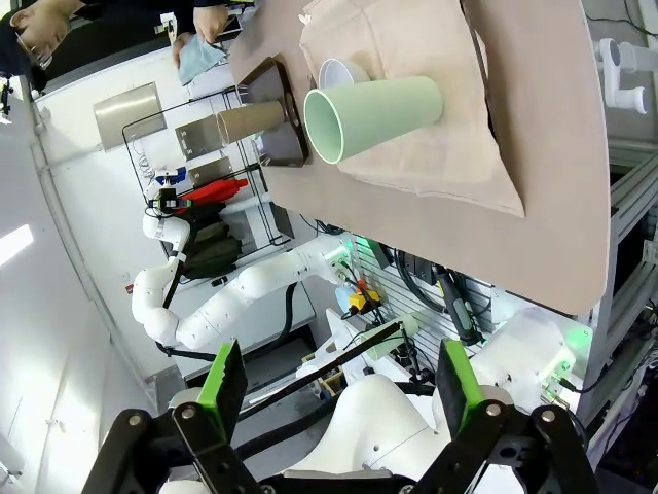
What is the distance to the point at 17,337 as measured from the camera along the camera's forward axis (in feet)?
6.409

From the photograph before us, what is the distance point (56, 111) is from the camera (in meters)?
3.218

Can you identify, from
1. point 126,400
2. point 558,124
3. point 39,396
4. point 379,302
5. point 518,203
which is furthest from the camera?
point 126,400

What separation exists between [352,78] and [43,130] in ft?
14.711

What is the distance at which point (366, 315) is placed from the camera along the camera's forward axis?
124.5 centimetres

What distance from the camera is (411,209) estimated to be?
607 mm

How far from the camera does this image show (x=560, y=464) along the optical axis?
71mm

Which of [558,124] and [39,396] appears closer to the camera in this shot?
[558,124]

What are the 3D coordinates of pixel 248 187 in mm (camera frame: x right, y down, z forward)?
(-1084, -858, 4602)

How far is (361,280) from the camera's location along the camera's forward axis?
4.056 ft

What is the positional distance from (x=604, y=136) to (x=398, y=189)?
1.226 ft

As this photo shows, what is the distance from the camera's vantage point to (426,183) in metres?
0.533

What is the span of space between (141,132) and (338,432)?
431.8 cm

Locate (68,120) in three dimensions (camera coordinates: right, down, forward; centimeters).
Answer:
(-304.4, -154.3, 332.4)

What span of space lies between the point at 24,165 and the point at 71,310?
161.8 centimetres

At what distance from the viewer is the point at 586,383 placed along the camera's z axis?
0.536m

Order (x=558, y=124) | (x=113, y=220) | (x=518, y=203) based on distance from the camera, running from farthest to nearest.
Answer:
(x=113, y=220)
(x=518, y=203)
(x=558, y=124)

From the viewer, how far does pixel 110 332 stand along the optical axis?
394.4 cm

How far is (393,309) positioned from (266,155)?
638 millimetres

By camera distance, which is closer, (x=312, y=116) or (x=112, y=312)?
(x=312, y=116)

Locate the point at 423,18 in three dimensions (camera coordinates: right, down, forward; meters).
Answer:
(0.110, -0.292, 0.386)

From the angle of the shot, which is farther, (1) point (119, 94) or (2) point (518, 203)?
(1) point (119, 94)

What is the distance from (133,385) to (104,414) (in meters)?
1.140
